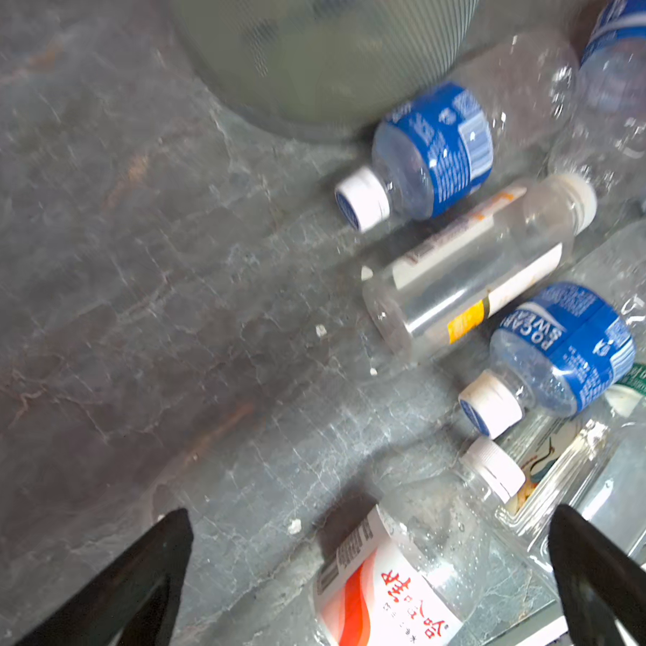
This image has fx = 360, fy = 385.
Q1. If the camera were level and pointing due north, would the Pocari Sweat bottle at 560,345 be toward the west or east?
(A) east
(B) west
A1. (A) east

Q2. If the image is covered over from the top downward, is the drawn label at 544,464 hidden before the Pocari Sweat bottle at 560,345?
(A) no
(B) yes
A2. (A) no

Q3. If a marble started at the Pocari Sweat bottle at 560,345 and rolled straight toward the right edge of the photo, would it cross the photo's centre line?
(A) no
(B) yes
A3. (A) no

